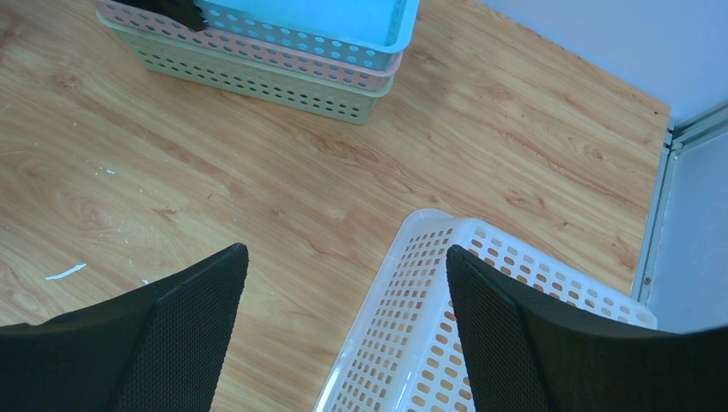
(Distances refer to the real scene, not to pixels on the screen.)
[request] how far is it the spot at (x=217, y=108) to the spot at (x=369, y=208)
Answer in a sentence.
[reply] They're about 21 centimetres apart.
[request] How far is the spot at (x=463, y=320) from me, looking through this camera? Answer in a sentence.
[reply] The camera is 12 centimetres from the spot at (x=463, y=320).
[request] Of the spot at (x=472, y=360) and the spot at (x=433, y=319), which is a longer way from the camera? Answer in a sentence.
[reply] I'd go with the spot at (x=433, y=319).
